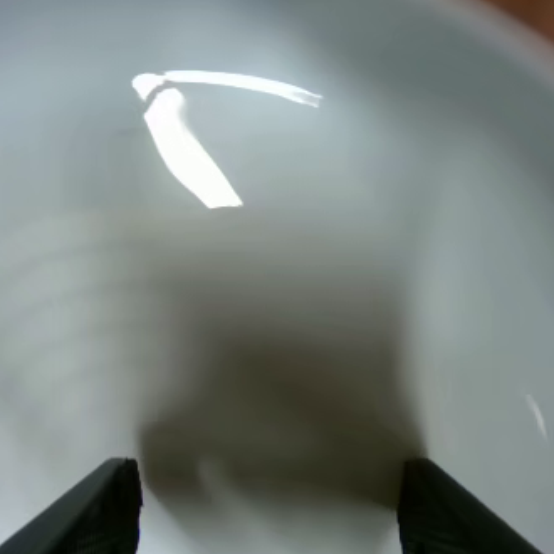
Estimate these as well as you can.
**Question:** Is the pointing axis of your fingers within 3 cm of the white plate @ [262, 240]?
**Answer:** no

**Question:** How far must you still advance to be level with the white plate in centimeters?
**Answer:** about 0.8 cm

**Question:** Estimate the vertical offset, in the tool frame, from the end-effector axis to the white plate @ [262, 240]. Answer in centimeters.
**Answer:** up: 4.3 cm

